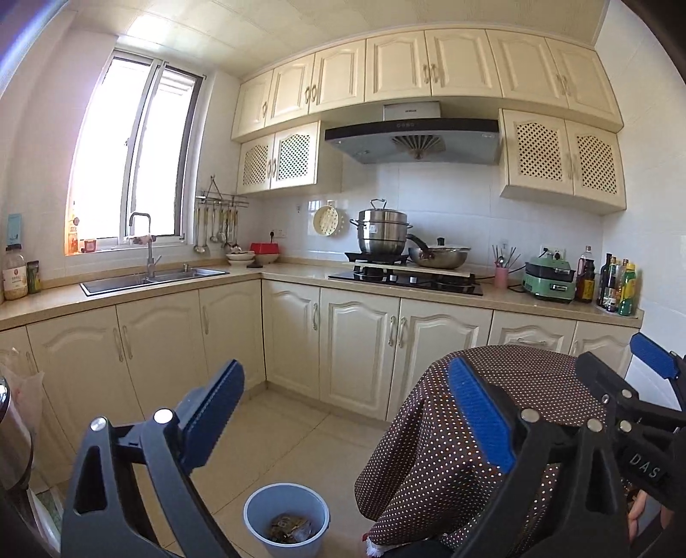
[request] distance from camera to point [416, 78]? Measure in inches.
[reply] 40.8 inches
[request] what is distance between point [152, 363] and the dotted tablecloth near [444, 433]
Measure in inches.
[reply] 44.8 inches
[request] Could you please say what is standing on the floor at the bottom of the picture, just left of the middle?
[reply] It is a light blue bin with some rubbish in it.
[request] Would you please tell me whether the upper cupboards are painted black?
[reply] No, the upper cupboards are cream.
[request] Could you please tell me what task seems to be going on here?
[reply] Possibly tidying the kitchen
